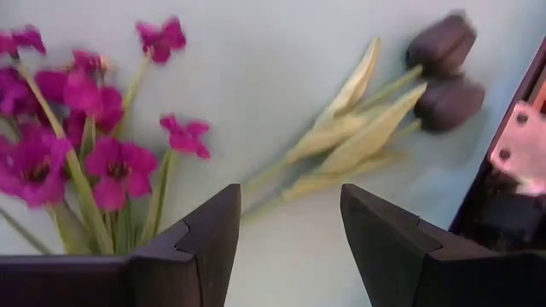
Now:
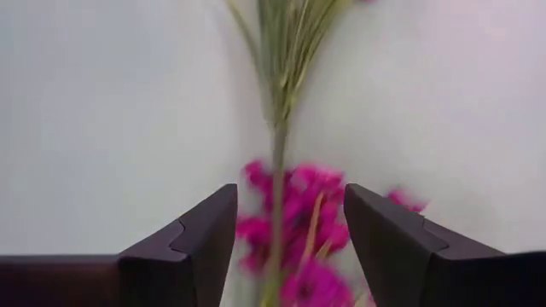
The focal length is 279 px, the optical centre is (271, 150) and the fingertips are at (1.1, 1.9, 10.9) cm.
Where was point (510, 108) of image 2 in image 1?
out of view
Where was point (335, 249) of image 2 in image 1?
[104, 126]
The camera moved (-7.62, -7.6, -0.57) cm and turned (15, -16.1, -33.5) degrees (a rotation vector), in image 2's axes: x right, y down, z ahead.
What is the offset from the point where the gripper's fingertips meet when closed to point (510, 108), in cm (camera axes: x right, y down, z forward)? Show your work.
Same point in image 1: out of view, so can't triangulate
Estimated depth ≈ 20.1 cm
Right of the camera ≈ 17.5 cm
Down from the camera ≈ -3.1 cm
From the fingertips = (right, down, depth) − fingertips = (17.5, -3.1, 20.1) − (1.1, 1.9, 10.9) = (16.4, -5.0, 9.2) cm
Between the fingers? no
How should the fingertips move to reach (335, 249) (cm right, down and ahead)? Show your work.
Same point in image 1: (104, 126)
Lens distortion: small
With the camera's turn undone = (104, 126) rotated by (-15, 16.1, 33.5) degrees = (212, 138)
Parallax in x = 212 − 335 = -123 px
Pixels from centre = 212 − 271 = -59 px
Depth = (focal length × move right − pixels from centre × move ahead) ÷ parallax = (279 × (-7.62) − (-59) × (-0.57)) ÷ (-123) = (-2125.98 − 33.63) ÷ (-123) = -2159.61 ÷ (-123) = 17.6 cm
Right of the camera = (x − centre x) × depth ÷ focal length = (335 − 271) × 17.6 ÷ 279 = 4.0 cm
Down from the camera = (y − centre y) × depth ÷ focal length = (249 − 150) × 17.6 ÷ 279 = 6.2 cm
From the fingertips = (right, down, depth) − fingertips = (4.0, 6.2, 17.6) − (1.1, 1.9, 10.9) = (2.9, 4.3, 6.7) cm
Between the fingers? no
